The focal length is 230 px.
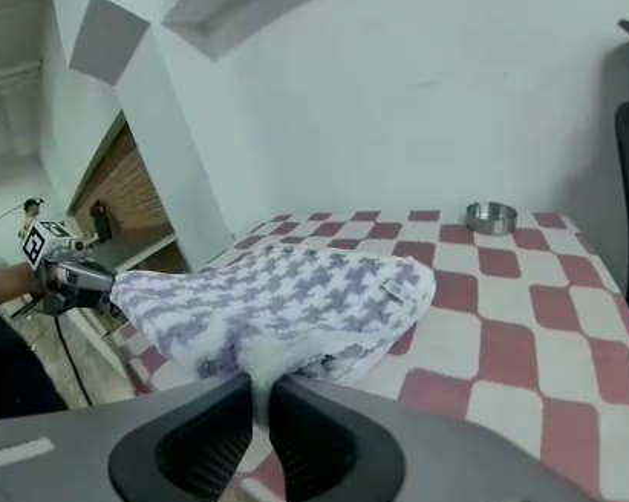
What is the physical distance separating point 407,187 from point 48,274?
771 mm

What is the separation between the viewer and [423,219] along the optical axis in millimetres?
514

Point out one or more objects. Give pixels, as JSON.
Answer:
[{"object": "towel", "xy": [291, 297]}]

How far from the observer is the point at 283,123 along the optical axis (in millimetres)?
639

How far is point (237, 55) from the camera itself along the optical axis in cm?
57.1

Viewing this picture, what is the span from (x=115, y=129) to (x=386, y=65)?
1420 millimetres

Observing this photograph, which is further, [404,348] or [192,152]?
[192,152]

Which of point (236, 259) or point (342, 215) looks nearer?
point (236, 259)

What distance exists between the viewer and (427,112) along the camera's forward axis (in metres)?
0.477

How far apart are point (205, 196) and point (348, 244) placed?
1.618 ft

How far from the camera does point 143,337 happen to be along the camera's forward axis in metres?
0.324

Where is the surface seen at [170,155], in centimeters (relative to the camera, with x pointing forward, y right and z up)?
(66.7, -48.2, 34.3)

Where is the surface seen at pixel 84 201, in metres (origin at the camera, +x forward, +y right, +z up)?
(2.269, -3.228, 0.784)

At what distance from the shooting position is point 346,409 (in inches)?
2.74

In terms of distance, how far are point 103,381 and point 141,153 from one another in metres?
1.668

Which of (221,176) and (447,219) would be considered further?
(221,176)

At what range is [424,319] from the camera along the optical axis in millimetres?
272

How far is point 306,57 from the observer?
20.17 inches
